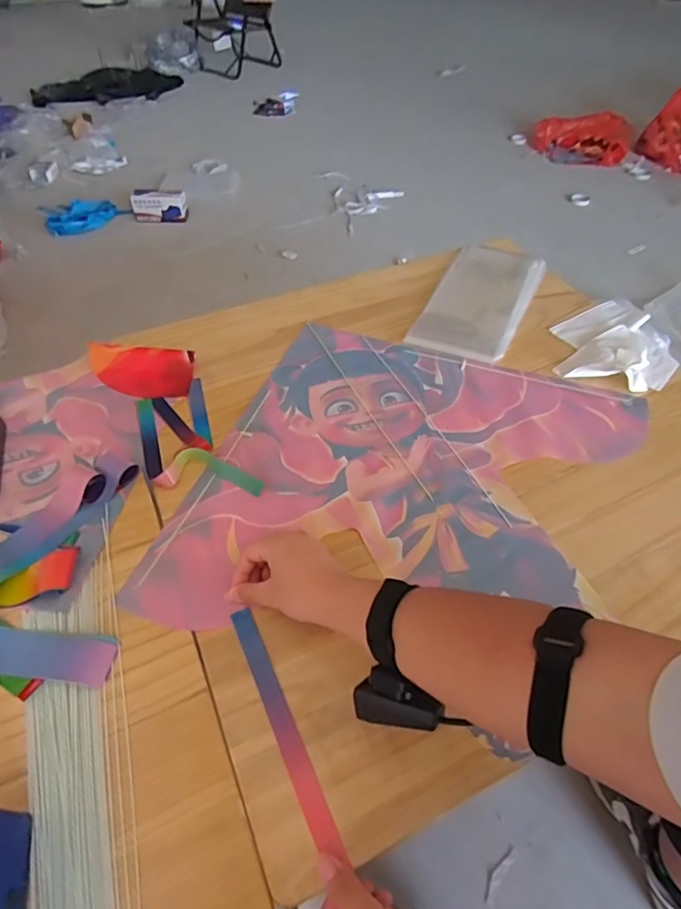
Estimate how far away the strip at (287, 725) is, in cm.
47.3
